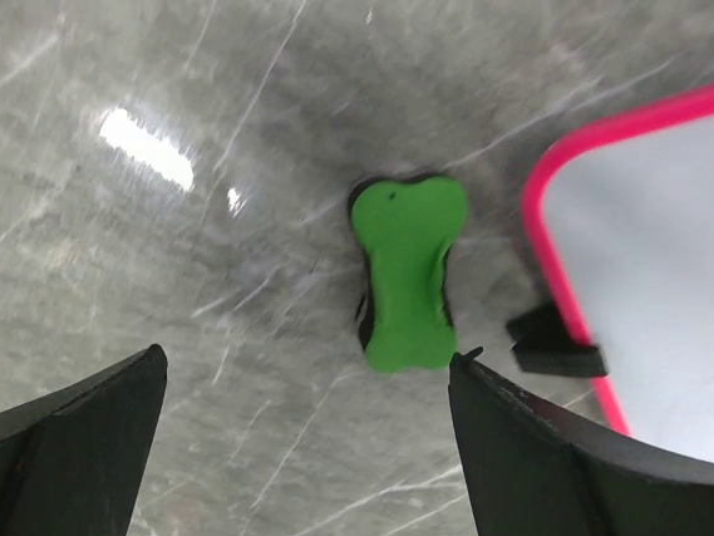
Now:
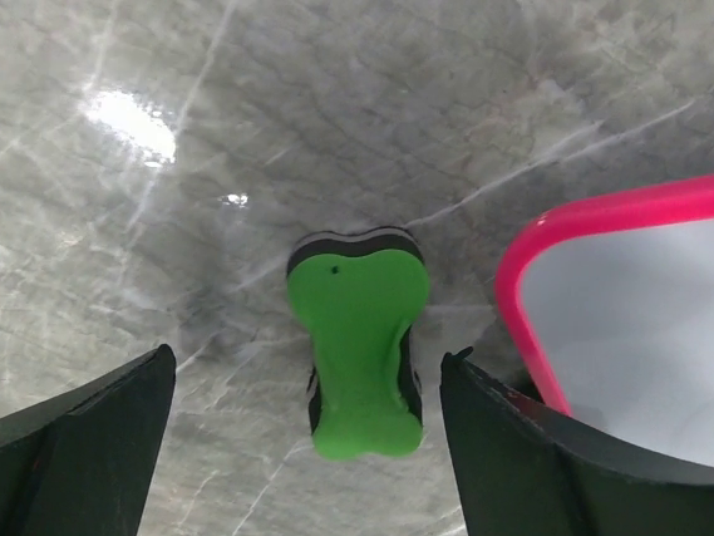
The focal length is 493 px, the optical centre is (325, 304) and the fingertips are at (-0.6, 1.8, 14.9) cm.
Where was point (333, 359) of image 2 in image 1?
[387, 276]
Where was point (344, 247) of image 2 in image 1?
[397, 180]
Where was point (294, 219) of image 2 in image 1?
[352, 161]
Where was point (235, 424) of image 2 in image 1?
[290, 353]
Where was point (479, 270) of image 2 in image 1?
[502, 205]
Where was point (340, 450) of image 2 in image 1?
[388, 363]
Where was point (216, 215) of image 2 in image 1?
[289, 158]
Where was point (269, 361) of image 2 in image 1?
[324, 291]
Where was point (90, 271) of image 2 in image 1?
[178, 210]
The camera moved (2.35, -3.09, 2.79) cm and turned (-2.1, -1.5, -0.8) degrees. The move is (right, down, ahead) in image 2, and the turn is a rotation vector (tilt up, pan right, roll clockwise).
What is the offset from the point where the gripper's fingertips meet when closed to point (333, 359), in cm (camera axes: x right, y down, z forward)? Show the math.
Same point in image 1: (387, 276)
Lens distortion: small
With the camera's turn undone = (387, 276) rotated by (2.1, 1.5, 0.8) degrees = (401, 259)
Disparity in y = 259 - 359 = -100 px
Pixels from centre = 259 - 304 = -45 px
Depth = (focal length * move down - pixels from centre * move ahead) / disparity = (493 * (-3.09) - (-45) * 2.79) / (-100) = (-1523.37 - (-125.55)) / (-100) = -1397.82 / (-100) = 14.0 cm
Right of the camera = (x - centre x) * depth / focal length = (333 - 325) * 14.0 / 493 = 0.2 cm
Down from the camera = (y - centre y) * depth / focal length = (359 - 304) * 14.0 / 493 = 1.6 cm
Offset = (right, down, depth) - fingertips = (0.2, 1.6, 14.0) - (-0.6, 1.8, 14.9) = (0.8, -0.2, -0.9) cm
Is that point where the fingertips would close? yes
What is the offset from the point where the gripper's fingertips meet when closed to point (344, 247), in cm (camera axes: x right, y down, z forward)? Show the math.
Same point in image 1: (397, 180)
Lens distortion: small
With the camera's turn undone = (397, 180) rotated by (2.1, 1.5, 0.8) degrees = (413, 161)
Disparity in y = 161 - 247 = -86 px
Pixels from centre = 161 - 304 = -143 px
Depth = (focal length * move down - pixels from centre * move ahead) / disparity = (493 * (-3.09) - (-143) * 2.79) / (-86) = (-1523.37 - (-398.97)) / (-86) = -1124.4 / (-86) = 13.1 cm
Right of the camera = (x - centre x) * depth / focal length = (344 - 325) * 13.1 / 493 = 0.5 cm
Down from the camera = (y - centre y) * depth / focal length = (247 - 304) * 13.1 / 493 = -1.5 cm
Offset = (right, down, depth) - fingertips = (0.5, -1.5, 13.1) - (-0.6, 1.8, 14.9) = (1.1, -3.3, -1.8) cm
Is that point where the fingertips would close? no
